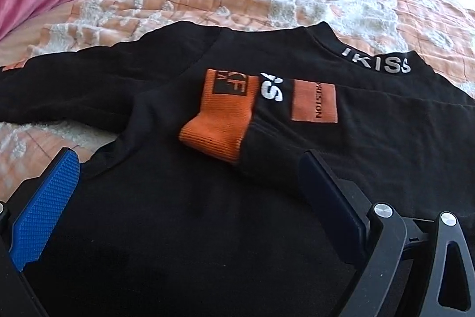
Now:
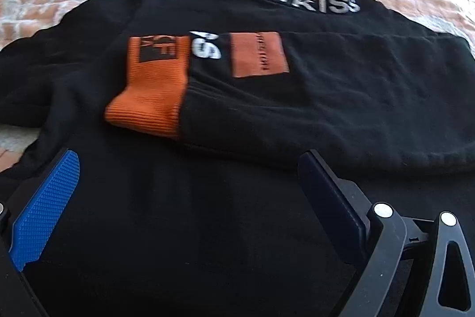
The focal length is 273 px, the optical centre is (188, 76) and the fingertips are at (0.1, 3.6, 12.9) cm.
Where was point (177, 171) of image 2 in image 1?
[230, 191]
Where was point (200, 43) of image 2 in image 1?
[268, 85]
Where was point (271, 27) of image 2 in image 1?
[329, 79]
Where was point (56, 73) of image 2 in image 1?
[135, 88]
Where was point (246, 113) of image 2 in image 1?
[295, 153]
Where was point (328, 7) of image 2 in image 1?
[383, 66]
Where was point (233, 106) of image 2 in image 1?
[285, 146]
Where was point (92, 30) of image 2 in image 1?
[170, 53]
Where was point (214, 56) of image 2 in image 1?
[278, 99]
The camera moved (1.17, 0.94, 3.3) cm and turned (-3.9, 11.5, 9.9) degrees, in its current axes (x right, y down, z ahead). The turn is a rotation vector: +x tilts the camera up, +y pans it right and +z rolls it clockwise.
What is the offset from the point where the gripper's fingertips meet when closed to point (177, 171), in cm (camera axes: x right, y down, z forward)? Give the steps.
Match in image 1: (230, 191)
Lens distortion: too large to triangulate
Estimated depth: about 15.1 cm
Right of the camera: about -0.6 cm
Down from the camera: about 5.5 cm
From the fingertips = (right, down, depth) - fingertips = (-0.6, 5.5, 15.1) - (0.1, 3.6, 12.9) = (-0.7, 1.9, 2.2) cm
If I closed now, would that point be between the fingertips? no
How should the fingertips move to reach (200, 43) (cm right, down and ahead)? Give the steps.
Match in image 1: (268, 85)
Lens distortion: small
Without the rotation = (268, 85) rotated by (3.9, -11.5, -9.9) degrees = (210, 58)
Shift in y = 58 - 43 = 15 px
Pixels from centre = 58 - 76 = -18 px
Depth = (focal length * move down - pixels from centre * move ahead) / shift = (273 * 0.94 - (-18) * 3.3) / 15 = (256.62 - (-59.4)) / 15 = 316.02 / 15 = 21.1 cm
Right of the camera = (x - centre x) * depth / focal length = (200 - 188) * 21.1 / 273 = 0.9 cm
Down from the camera = (y - centre y) * depth / focal length = (43 - 76) * 21.1 / 273 = -2.6 cm
From the fingertips = (right, down, depth) - fingertips = (0.9, -2.6, 21.1) - (0.1, 3.6, 12.9) = (0.8, -6.2, 8.2) cm
If I closed now, would that point be between the fingertips? no
